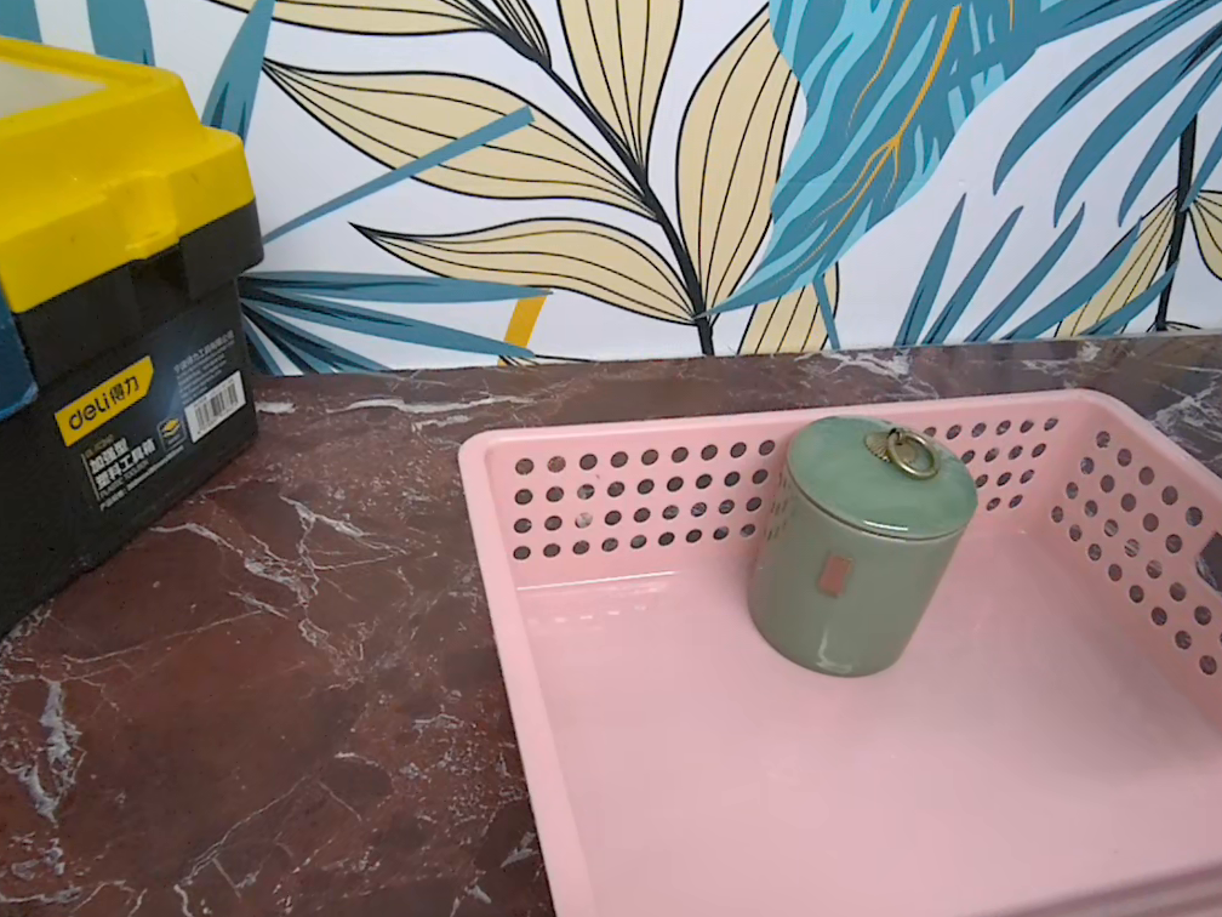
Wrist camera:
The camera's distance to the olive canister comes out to 32.9 cm.
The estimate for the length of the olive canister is 10.8 cm.
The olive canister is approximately 7.5 cm in width.
